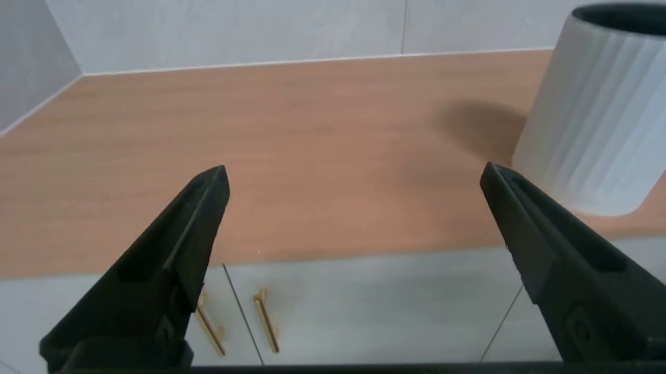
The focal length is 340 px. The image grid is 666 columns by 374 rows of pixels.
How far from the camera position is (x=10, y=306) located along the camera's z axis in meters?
0.40

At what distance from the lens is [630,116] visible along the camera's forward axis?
0.32 meters

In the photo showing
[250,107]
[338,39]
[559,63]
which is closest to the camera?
[559,63]

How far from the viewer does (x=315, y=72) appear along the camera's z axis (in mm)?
782

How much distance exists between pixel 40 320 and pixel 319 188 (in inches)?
15.47

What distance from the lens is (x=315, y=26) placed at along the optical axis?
0.78 meters

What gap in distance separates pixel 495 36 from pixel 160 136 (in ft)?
2.61

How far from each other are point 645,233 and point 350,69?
61.4 cm

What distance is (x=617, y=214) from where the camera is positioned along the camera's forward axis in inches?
15.41

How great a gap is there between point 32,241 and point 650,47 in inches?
26.21

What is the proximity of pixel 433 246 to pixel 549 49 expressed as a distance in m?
0.79

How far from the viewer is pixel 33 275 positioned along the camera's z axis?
14.15 inches

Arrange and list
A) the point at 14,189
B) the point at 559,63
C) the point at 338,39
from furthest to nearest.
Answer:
the point at 338,39 → the point at 14,189 → the point at 559,63

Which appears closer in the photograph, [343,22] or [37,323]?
[37,323]

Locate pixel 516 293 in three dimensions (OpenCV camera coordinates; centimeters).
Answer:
(27.0, 15.2, 49.2)

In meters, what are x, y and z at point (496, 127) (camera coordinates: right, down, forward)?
(0.279, -0.107, 0.571)

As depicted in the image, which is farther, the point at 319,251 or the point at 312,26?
the point at 312,26

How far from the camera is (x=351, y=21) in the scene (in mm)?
776

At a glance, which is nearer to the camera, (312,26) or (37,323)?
(37,323)

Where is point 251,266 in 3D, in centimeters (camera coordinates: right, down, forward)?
(-8.9, 8.4, 37.3)

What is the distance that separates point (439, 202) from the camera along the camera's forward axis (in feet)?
1.41

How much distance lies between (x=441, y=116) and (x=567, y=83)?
0.25 metres

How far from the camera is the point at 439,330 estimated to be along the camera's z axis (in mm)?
551
